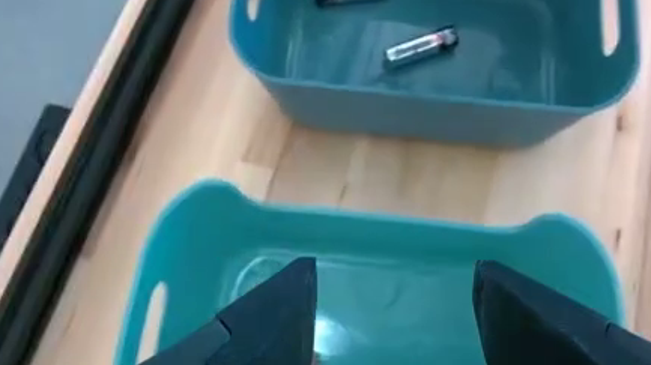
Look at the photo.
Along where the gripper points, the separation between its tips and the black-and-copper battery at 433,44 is 9 inches.
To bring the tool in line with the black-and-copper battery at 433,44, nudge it right.
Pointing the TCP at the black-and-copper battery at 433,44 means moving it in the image up.
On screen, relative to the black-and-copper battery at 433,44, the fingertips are lower.
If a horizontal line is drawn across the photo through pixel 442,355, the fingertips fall above it.
